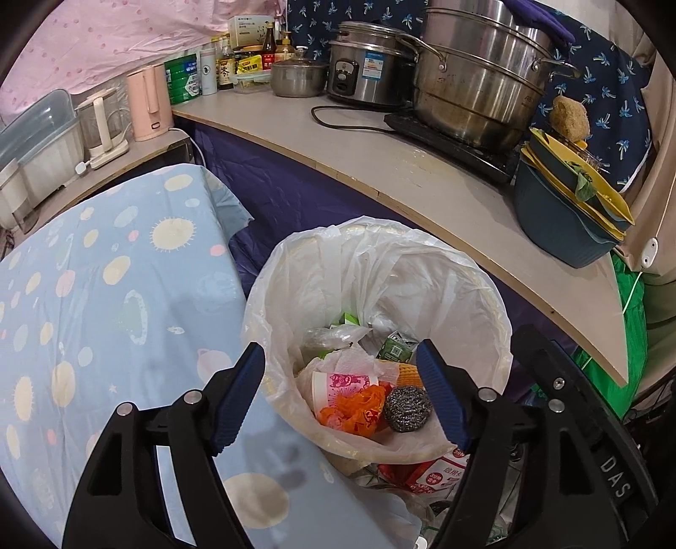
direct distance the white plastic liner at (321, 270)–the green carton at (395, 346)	152 mm.
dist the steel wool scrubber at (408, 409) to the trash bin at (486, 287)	161 mm.
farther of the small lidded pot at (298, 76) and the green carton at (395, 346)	The small lidded pot.
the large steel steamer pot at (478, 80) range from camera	298 mm.
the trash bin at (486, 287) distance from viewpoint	250 mm.
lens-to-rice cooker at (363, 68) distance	501 mm.
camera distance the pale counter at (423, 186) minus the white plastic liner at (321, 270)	50 mm.
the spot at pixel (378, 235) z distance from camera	291 mm.
